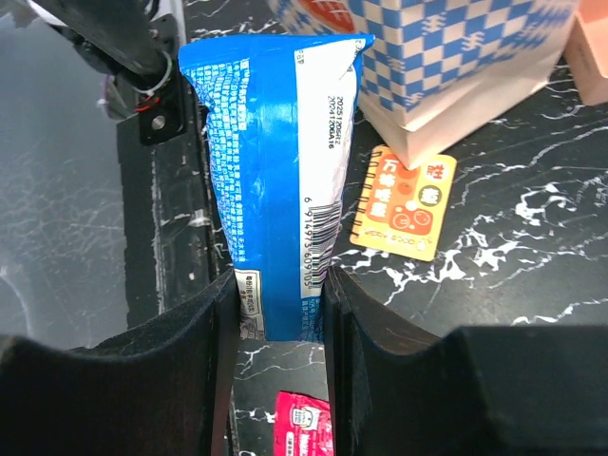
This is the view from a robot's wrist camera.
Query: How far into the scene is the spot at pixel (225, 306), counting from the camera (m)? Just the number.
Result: 0.11
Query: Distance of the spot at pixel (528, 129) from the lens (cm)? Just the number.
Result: 35
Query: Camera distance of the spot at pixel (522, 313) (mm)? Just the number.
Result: 315
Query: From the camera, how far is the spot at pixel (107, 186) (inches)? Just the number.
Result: 20
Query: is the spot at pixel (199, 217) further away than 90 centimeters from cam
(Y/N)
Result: N
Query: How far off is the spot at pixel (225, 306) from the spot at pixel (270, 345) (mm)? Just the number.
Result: 292
